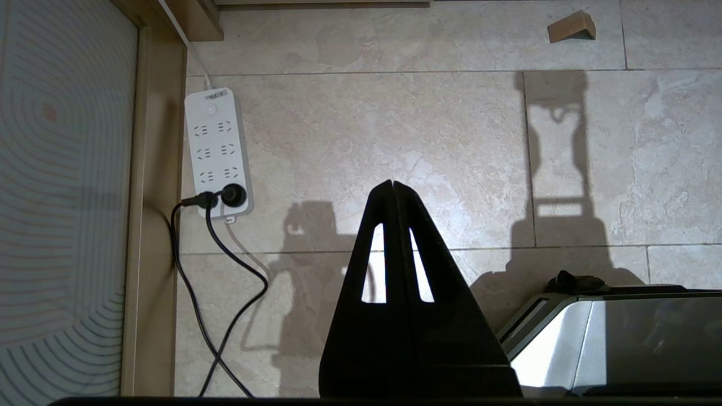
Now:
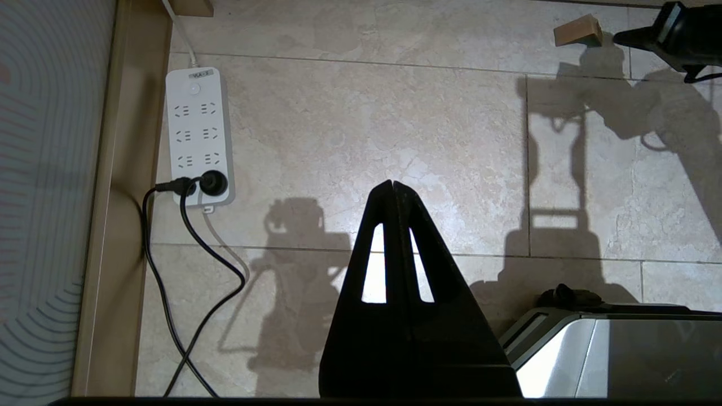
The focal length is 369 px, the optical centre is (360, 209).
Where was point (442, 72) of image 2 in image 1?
[441, 76]
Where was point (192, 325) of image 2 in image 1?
[221, 328]
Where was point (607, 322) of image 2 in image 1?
[603, 303]
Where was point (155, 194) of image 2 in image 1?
[182, 208]
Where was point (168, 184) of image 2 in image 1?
[193, 199]
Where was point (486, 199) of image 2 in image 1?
[490, 195]
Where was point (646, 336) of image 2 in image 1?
[641, 316]
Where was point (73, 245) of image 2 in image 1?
[114, 259]
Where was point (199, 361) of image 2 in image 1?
[230, 360]
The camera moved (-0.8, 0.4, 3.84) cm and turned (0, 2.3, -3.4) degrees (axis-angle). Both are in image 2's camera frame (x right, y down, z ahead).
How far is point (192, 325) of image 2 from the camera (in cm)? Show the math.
Match in image 1: (221, 328)
Lens distortion: small
Corrected for the turn = (221, 328) rotated by (0, -2.3, 3.4) degrees = (197, 321)
Parallax in x = 197 - 192 = 5 px, too small to triangulate
Depth by eye ~ 58.8 cm
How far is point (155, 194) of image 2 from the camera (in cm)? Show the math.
Match in image 1: (182, 208)
Lens distortion: small
Corrected for the turn = (182, 208) rotated by (0, -2.3, 3.4) degrees = (164, 197)
Parallax in x = 164 - 155 = 9 px, too small to triangulate
Depth by eye ~ 60.2 cm
